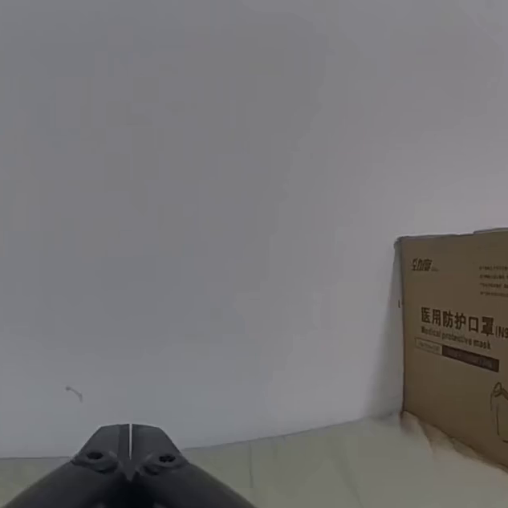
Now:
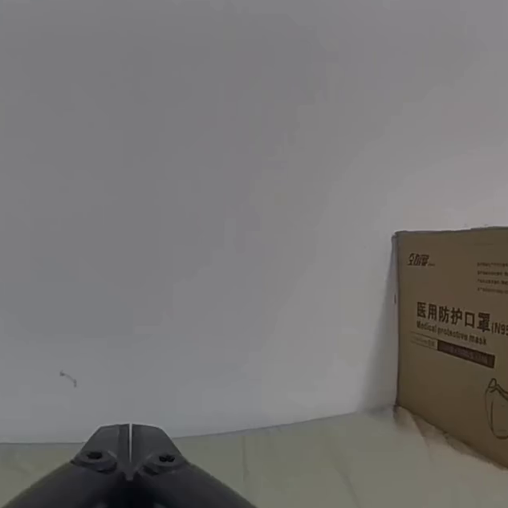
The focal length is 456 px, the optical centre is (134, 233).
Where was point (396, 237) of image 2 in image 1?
[399, 242]
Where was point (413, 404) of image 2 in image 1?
[420, 410]
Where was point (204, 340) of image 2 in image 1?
[208, 351]
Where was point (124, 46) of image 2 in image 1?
[122, 60]
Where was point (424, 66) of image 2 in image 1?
[422, 69]
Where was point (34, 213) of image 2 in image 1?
[37, 228]
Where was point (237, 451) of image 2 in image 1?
[244, 461]
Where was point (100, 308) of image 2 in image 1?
[104, 321]
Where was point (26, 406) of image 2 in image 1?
[32, 420]
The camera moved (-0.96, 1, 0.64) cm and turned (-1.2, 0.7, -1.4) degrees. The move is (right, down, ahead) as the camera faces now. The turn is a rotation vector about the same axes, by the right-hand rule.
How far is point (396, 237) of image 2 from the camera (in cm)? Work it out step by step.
Match in image 1: (399, 242)
Lens distortion: too large to triangulate
Estimated depth ≈ 116.7 cm
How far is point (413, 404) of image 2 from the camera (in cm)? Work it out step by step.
Match in image 1: (420, 410)
Lens distortion: too large to triangulate
Estimated depth ≈ 105.5 cm
